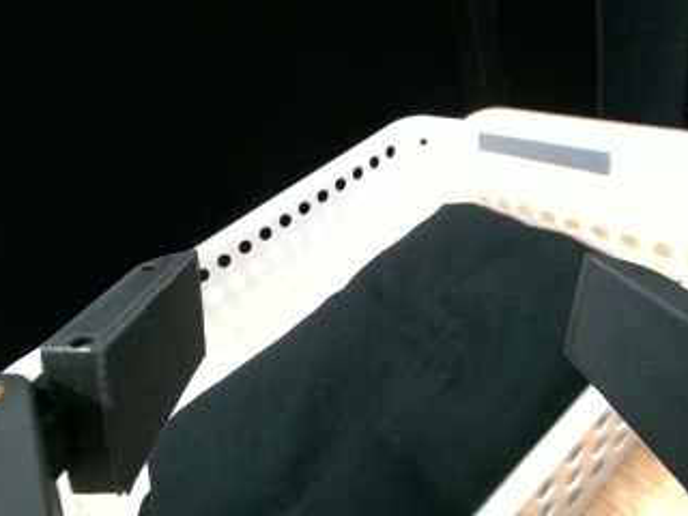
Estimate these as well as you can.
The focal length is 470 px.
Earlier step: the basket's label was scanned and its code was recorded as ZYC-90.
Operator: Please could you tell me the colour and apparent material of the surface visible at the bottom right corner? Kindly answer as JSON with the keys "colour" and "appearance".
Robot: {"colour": "light brown", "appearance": "wood-like"}
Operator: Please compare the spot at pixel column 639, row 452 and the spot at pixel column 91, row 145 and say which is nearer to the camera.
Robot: The spot at pixel column 639, row 452
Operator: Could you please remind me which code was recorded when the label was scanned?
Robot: The recorded code was ZYC-90.
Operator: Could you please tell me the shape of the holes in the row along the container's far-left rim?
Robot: Round
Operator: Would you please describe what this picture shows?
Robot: A white plastic basket with perforated sides holds a dark piece of fabric, with two dark gripper jaws in view on either side.
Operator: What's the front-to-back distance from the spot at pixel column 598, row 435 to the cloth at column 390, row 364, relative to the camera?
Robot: ~5.5 cm
